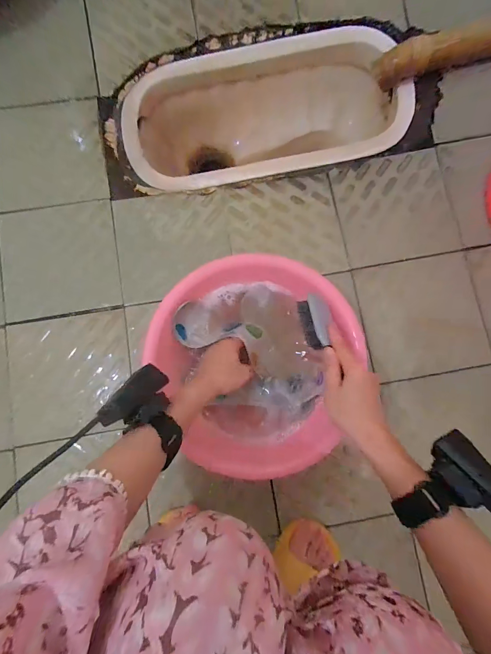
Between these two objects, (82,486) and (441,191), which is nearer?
(82,486)

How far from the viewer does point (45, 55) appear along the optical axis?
0.58m

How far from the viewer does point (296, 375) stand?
0.49 meters

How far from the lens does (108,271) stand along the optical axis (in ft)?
1.78

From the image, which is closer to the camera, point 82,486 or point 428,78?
point 82,486

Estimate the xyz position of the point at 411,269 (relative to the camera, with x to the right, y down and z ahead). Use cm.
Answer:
(28.9, -10.0, 55.1)

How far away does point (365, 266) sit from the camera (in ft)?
1.81

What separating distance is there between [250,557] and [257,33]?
0.82 metres

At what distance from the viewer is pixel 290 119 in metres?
0.76

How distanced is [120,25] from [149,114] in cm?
15.2

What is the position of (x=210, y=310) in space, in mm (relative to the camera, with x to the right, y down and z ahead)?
(-55, -26, 496)

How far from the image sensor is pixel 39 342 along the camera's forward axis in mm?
538

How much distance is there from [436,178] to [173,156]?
1.820ft

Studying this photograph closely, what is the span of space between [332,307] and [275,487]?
298 millimetres

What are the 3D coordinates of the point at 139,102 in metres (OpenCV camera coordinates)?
(-0.205, -0.434, 0.611)

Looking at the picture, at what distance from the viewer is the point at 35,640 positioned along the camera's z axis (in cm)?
16.8

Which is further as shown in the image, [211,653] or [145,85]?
[145,85]

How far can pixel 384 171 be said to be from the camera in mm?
569

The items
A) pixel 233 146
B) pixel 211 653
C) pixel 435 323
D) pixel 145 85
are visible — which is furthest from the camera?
pixel 233 146

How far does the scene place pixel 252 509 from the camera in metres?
0.49

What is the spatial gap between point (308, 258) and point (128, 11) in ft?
1.92

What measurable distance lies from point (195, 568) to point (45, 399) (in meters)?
0.46

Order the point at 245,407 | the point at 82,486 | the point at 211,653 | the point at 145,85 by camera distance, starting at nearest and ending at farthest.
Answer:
the point at 211,653 → the point at 82,486 → the point at 245,407 → the point at 145,85
